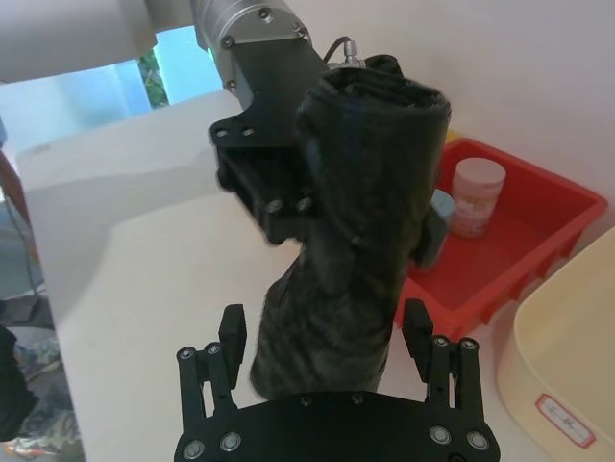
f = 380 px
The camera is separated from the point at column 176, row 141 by 25.7 inches.
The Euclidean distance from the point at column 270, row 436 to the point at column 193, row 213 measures 17.1 inches.
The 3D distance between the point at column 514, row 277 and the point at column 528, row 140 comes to 8.2 inches.
